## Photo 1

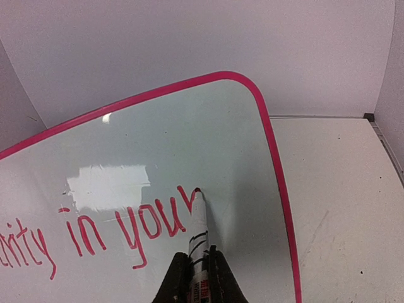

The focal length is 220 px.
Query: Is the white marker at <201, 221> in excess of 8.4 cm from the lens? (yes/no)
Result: yes
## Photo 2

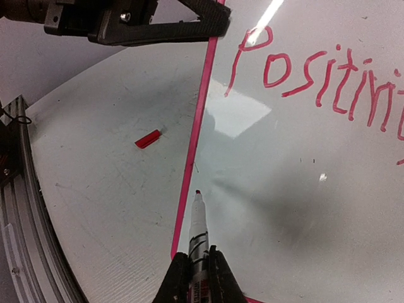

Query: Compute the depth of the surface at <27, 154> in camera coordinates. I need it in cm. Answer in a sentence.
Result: The surface at <27, 154> sits about 35.1 cm away.
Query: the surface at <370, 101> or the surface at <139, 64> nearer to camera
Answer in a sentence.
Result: It looks like the surface at <370, 101> is nearer.
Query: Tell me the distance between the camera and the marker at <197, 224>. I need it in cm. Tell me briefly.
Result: Maybe 10.9 cm.
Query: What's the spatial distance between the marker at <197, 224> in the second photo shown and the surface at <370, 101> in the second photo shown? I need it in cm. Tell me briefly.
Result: Just about 12.4 cm.
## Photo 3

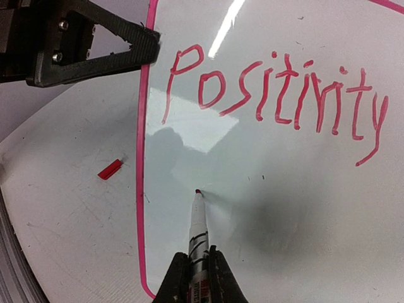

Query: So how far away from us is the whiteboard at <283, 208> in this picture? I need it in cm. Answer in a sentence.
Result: The depth is 12.7 cm.
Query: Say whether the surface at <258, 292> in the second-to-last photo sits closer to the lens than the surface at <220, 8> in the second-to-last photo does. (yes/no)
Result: no
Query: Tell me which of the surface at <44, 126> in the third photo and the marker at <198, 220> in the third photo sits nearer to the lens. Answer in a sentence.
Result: The marker at <198, 220> in the third photo is closer to the camera.
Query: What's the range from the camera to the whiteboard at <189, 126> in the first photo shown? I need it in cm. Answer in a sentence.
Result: I'd estimate 12.6 cm.
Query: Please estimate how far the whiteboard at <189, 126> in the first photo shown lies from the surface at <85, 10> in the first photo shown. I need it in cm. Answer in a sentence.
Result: The distance is about 53.8 cm.
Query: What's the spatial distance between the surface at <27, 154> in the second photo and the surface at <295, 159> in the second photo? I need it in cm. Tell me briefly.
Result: About 46.7 cm.
